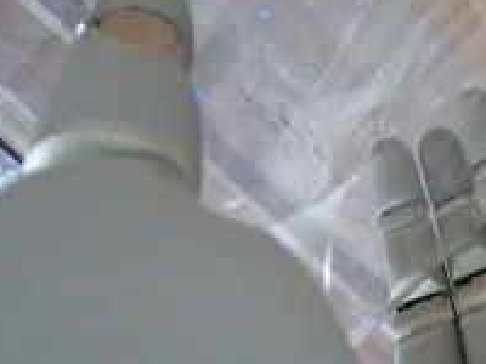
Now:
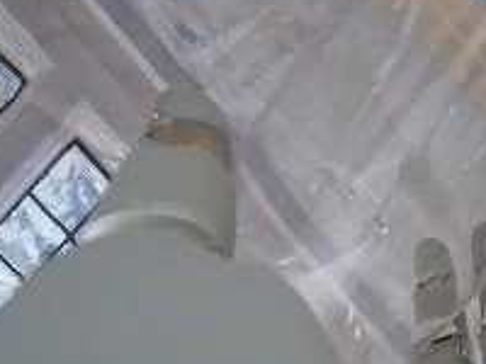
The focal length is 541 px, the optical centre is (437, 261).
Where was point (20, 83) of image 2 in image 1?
out of view
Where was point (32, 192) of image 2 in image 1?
out of view
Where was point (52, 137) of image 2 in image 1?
out of view
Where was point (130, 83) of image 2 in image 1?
out of view
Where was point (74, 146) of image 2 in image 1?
out of view
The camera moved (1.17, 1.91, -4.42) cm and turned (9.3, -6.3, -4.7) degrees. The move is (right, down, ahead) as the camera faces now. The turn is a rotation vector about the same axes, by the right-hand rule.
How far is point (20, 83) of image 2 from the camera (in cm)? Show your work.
In image 1: out of view, so can't triangulate
Estimated depth ≈ 51.2 cm
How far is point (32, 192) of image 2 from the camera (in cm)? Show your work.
In image 1: out of view, so can't triangulate
Estimated depth ≈ 52.2 cm
